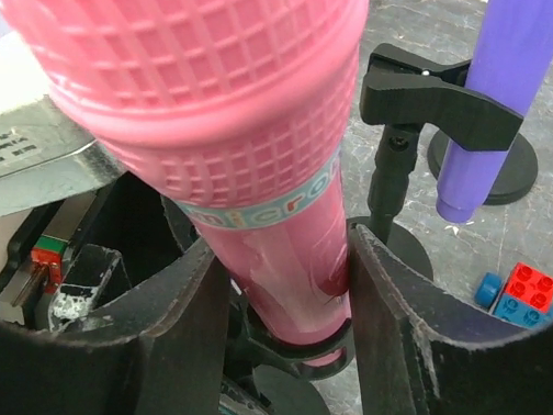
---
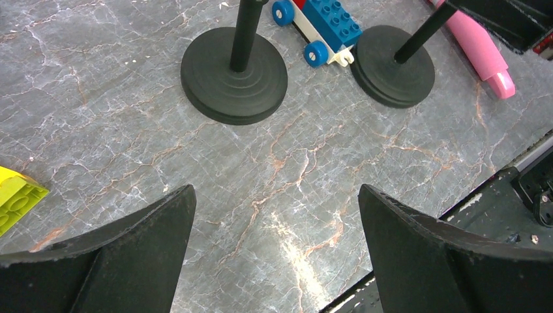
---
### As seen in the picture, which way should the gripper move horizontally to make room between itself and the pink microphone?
left

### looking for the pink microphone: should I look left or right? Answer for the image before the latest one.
left

